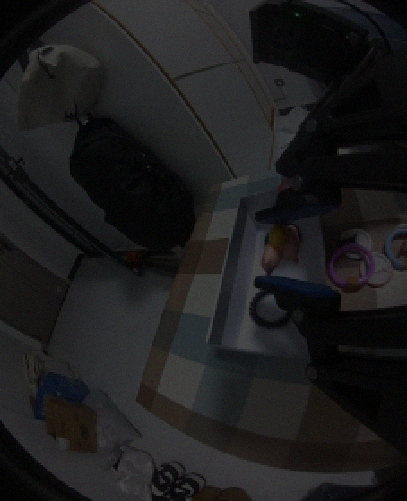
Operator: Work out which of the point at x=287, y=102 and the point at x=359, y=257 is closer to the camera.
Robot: the point at x=359, y=257
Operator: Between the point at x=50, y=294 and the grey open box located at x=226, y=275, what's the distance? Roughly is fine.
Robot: approximately 244 cm
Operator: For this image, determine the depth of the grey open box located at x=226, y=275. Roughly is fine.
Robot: approximately 20 cm
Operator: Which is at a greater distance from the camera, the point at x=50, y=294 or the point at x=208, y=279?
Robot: the point at x=50, y=294
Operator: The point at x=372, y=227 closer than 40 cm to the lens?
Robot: yes
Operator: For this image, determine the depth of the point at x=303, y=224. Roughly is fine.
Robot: approximately 24 cm
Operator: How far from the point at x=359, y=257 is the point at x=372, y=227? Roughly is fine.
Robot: approximately 5 cm
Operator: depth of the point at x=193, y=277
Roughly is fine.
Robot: approximately 30 cm
